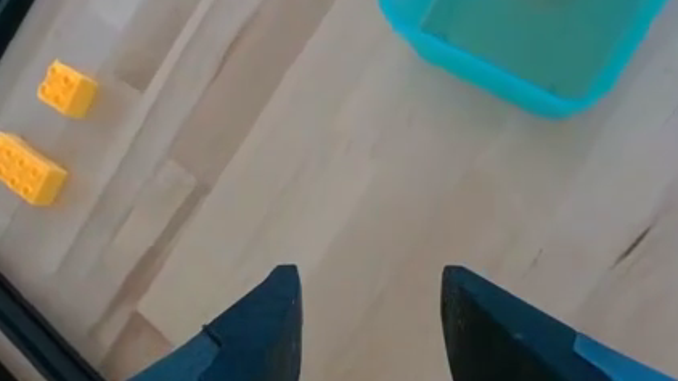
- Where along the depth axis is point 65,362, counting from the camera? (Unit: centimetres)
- 37.3 centimetres
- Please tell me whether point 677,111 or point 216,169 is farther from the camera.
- point 216,169
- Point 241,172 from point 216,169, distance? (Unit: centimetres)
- 2.1 centimetres
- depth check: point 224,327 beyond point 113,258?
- nope
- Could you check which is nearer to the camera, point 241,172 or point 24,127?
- point 241,172
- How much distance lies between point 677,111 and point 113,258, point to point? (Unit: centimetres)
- 38.3 centimetres
